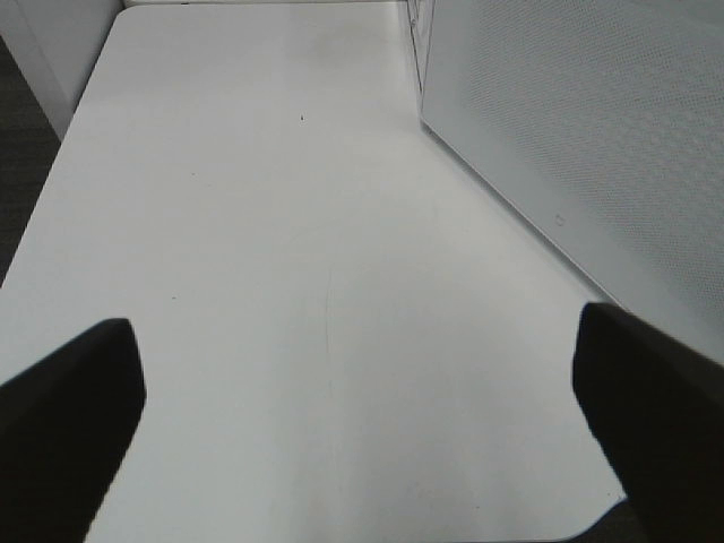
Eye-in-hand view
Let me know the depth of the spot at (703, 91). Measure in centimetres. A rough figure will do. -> I'd say 28 centimetres.
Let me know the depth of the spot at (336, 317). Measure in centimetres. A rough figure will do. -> I'd say 43 centimetres.
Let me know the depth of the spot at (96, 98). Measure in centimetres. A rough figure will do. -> I'd say 60 centimetres.
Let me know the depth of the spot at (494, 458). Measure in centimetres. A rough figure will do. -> I'd say 36 centimetres.
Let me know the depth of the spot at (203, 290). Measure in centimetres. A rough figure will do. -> I'd say 44 centimetres.
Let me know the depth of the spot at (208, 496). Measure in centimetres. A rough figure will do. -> I'd say 35 centimetres.
